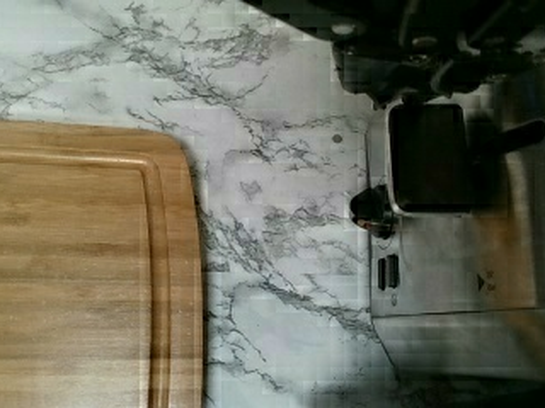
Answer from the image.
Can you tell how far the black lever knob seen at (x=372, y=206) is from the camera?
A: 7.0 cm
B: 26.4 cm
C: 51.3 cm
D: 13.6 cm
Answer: B
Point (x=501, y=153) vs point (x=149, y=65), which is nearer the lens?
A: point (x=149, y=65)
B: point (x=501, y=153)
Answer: B
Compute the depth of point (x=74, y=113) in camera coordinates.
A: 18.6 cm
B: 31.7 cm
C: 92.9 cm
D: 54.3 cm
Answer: B
